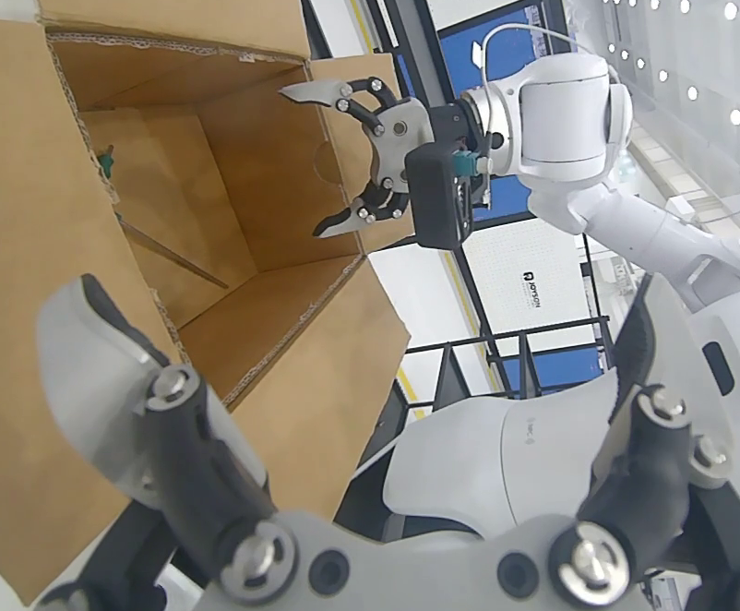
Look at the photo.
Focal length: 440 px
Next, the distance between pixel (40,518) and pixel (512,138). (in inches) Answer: 14.0in
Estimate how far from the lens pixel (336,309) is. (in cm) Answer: 43.7cm
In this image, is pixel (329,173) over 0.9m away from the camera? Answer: nope
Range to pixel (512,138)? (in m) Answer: 0.335m
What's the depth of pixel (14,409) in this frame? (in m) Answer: 0.183m
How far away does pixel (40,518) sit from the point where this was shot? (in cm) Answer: 18.5cm
